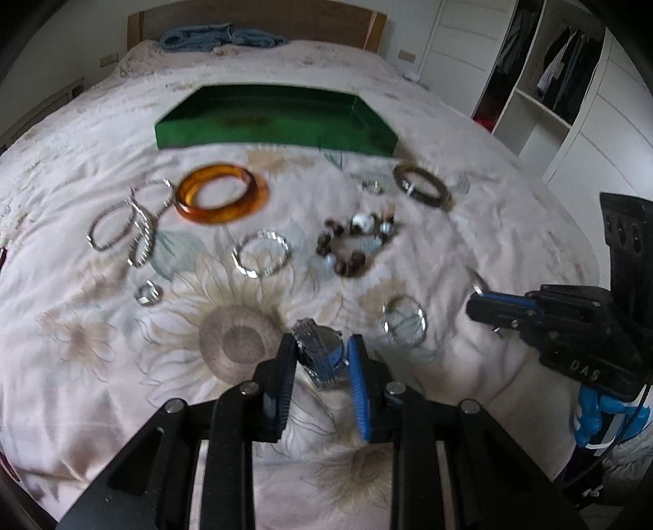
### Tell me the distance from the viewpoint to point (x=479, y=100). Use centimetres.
116.4 cm

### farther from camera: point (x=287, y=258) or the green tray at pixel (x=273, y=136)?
the green tray at pixel (x=273, y=136)

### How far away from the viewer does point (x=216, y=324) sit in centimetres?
13.6 cm

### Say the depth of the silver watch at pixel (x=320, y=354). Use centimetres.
11.7 cm

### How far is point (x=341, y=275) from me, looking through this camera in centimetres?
17.2 cm

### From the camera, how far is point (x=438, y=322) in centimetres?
17.1 cm

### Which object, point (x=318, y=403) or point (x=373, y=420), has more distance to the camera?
point (x=318, y=403)

